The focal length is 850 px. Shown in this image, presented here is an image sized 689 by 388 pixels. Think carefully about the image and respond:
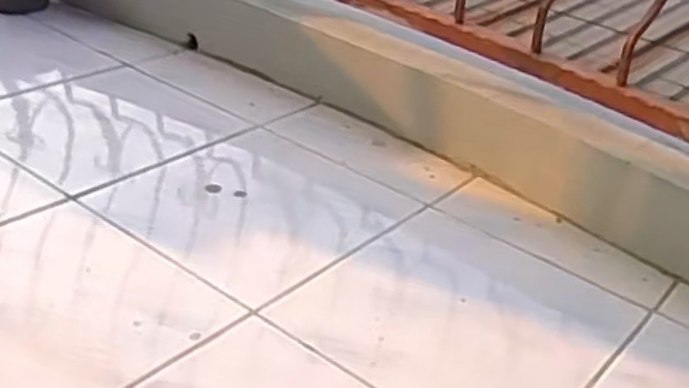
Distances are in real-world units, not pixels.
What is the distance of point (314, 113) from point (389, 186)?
0.711ft

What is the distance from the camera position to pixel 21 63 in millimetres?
1579

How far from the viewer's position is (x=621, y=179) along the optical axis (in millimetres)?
979

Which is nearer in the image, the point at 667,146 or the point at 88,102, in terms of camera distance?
the point at 667,146

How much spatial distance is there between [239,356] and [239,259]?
0.526ft

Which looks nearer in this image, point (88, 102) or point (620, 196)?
point (620, 196)

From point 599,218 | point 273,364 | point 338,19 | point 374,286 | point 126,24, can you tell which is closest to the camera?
point 273,364

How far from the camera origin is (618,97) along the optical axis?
1000 mm

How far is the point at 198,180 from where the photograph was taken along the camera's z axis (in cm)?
163.7

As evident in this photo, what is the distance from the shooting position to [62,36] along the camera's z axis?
59.00 inches

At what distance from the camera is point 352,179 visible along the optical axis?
45.43 inches

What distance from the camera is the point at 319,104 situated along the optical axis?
1.297m

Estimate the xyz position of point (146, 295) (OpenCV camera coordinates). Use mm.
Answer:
(-195, 99, 873)

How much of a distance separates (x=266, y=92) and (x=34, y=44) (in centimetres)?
47.4

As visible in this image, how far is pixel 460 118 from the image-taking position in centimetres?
113.7

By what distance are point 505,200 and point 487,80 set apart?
0.165 metres

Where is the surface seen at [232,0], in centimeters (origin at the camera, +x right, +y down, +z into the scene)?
(-18.1, -31.6, 138.0)

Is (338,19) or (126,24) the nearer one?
(338,19)

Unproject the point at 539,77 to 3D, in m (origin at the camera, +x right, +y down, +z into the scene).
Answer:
(0.254, -0.152, 1.076)

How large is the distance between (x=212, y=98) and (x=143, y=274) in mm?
467

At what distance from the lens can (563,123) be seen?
3.411ft

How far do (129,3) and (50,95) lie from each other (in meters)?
0.541

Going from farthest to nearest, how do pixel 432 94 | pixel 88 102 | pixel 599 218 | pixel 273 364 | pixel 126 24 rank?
pixel 88 102
pixel 126 24
pixel 432 94
pixel 599 218
pixel 273 364
